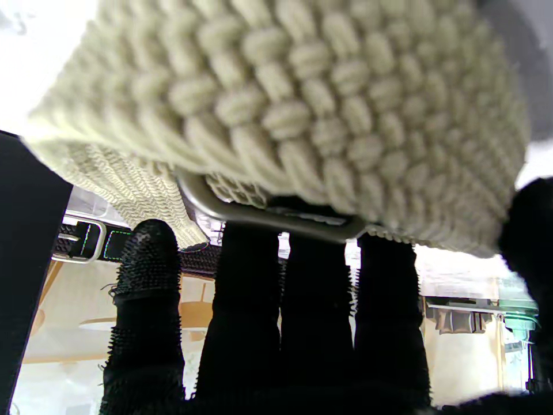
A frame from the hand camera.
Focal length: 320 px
The z-distance from the camera to point (x=430, y=335) is 215.8 centimeters.
The z-distance from the camera to point (x=52, y=26) is 7.7 centimeters.
The z-distance from the camera to point (x=4, y=286) is 12.7 centimeters.
The z-distance from the camera to point (x=79, y=351) is 54.0 centimeters.
